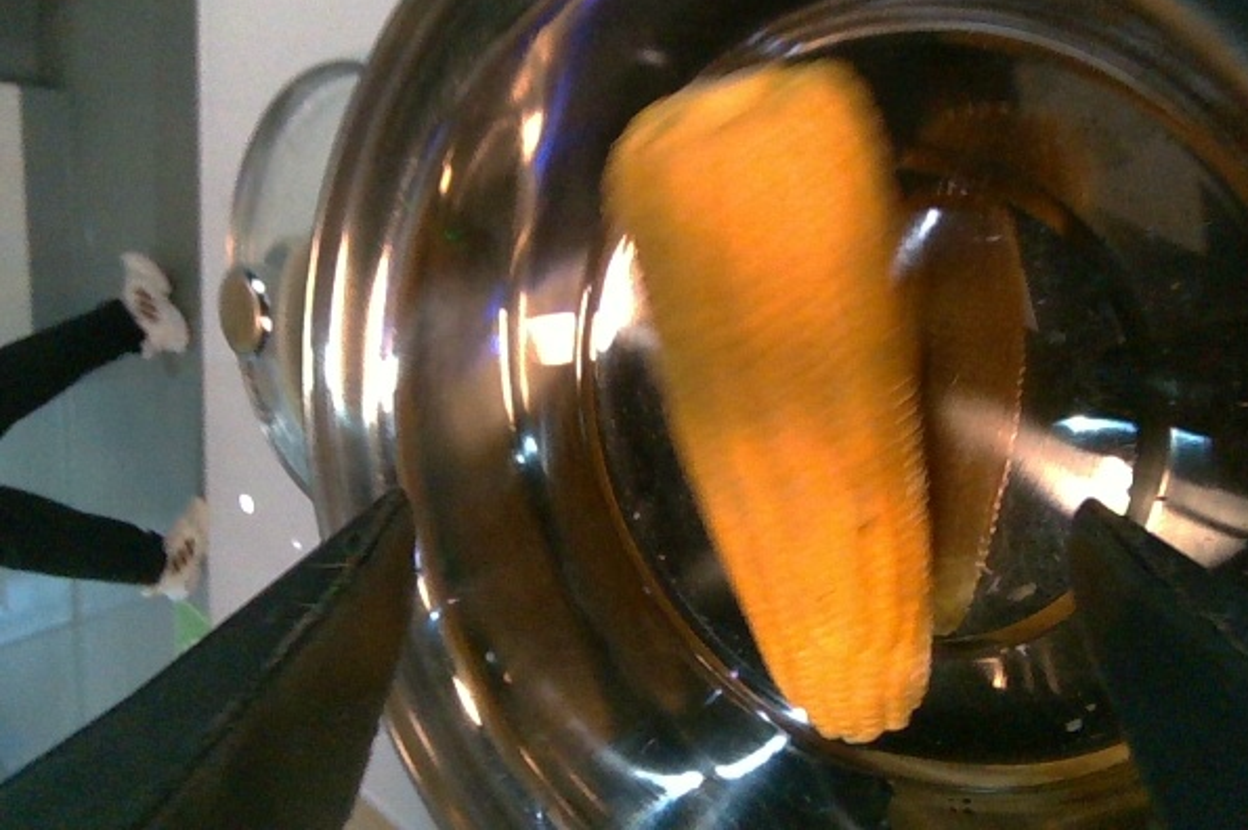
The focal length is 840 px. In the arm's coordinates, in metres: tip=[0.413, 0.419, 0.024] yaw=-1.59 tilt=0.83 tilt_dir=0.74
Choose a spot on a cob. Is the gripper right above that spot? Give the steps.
Cob: at (789, 451)
Going straight down, the gripper lands at: (1007, 452)
Offset right in the picture ~ -0.022 m
Offset up in the picture ~ 0.004 m
Picture right, in the arm's axes = (cos(yaw), sin(yaw)) = (cos(-1.59), sin(-1.59)) = (-0.019, -1.000)
Picture up, in the arm's axes = (-sin(yaw), cos(yaw)) = (1.000, -0.019)
Move = offset right * picture right + offset up * picture up = -0.022 * (-0.019, -1.000) + 0.004 * (1.000, -0.019) = (0.004, 0.022) m
Goal = tip + move = (0.413, 0.419) + (0.004, 0.022) = (0.417, 0.441) m
Distance to move = sqrt(0.004**2 + 0.022**2) = 0.022 m
Lined up (within 0.02 m)? 0.022 >= 0.02, so no
